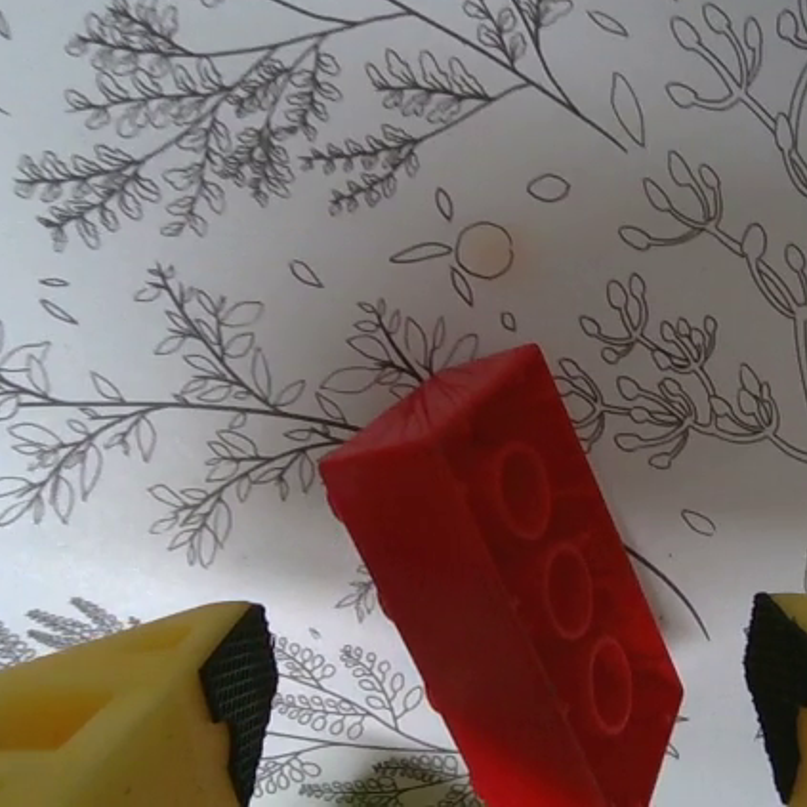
[INFO] viewer distance to the red lego at pixel (x=468, y=502): 89 millimetres
[INFO] up/down move to align with the red lego at pixel (x=468, y=502) (tool frame): up: 18 millimetres
[INFO] sideways alignment to the red lego at pixel (x=468, y=502): left: 5 millimetres
